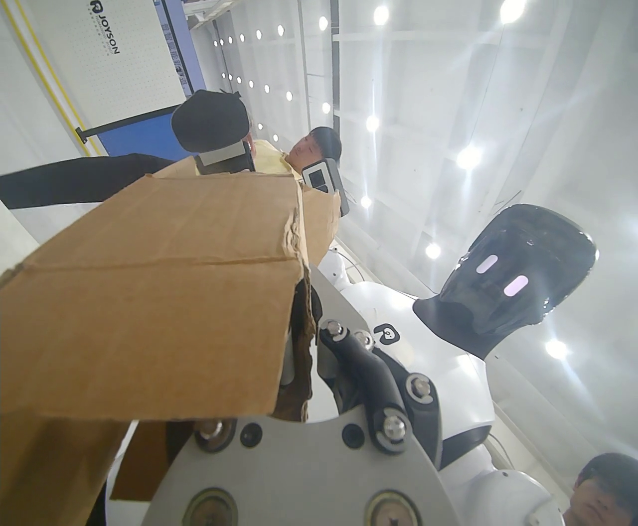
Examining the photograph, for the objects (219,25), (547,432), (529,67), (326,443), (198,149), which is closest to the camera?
(326,443)

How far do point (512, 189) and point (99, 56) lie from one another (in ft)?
16.317

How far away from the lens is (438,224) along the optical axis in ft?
14.024

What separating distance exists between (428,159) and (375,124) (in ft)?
4.038

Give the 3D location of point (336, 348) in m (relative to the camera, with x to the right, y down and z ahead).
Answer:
(0.011, 0.028, 0.084)

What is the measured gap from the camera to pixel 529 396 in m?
3.246

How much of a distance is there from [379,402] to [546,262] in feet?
1.351

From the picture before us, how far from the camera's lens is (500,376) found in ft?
11.857

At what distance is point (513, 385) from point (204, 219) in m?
5.005

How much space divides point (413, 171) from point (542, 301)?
4546 millimetres

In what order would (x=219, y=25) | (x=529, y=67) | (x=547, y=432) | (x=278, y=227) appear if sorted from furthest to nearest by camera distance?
(x=219, y=25) → (x=547, y=432) → (x=529, y=67) → (x=278, y=227)

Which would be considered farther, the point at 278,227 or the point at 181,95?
the point at 181,95

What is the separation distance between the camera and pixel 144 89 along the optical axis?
2.089m

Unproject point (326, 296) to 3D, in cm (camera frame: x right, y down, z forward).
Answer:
(0.9, 1.3, 10.6)

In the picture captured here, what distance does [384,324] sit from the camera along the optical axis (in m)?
0.339

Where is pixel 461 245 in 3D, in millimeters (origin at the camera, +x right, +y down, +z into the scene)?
(2722, -377, 4073)

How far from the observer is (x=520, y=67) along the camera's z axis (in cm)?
257.1

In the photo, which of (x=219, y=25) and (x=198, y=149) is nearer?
(x=198, y=149)

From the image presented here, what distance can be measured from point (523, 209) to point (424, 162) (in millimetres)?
4356

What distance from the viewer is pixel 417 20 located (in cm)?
306.7

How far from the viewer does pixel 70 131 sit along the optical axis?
1989mm

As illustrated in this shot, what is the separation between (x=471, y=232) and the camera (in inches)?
152.64

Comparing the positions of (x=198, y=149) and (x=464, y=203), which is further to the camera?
(x=464, y=203)
